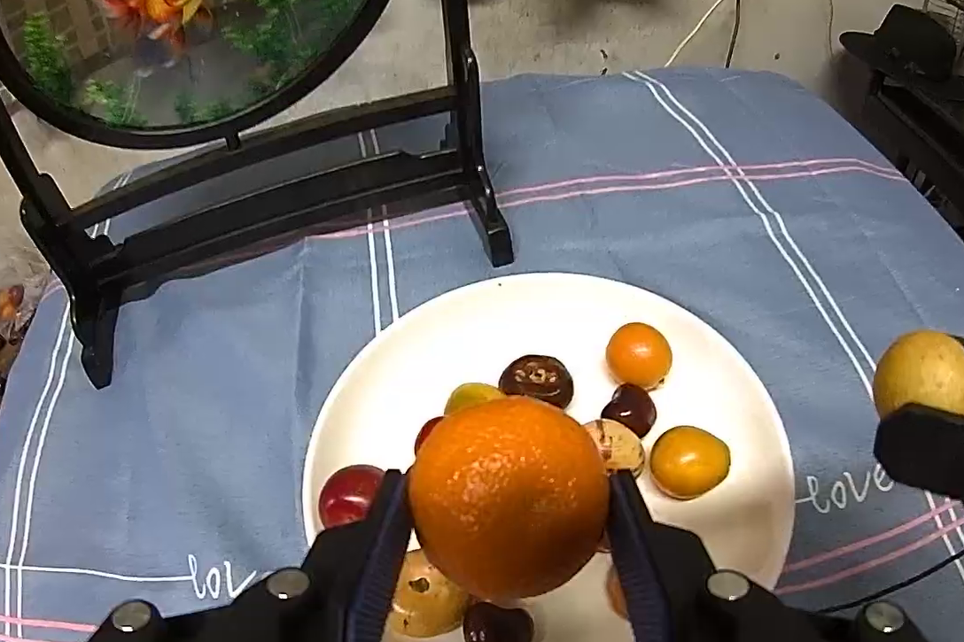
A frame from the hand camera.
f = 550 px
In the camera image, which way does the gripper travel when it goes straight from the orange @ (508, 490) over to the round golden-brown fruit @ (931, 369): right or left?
right

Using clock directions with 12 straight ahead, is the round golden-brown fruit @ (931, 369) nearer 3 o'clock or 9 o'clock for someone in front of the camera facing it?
9 o'clock

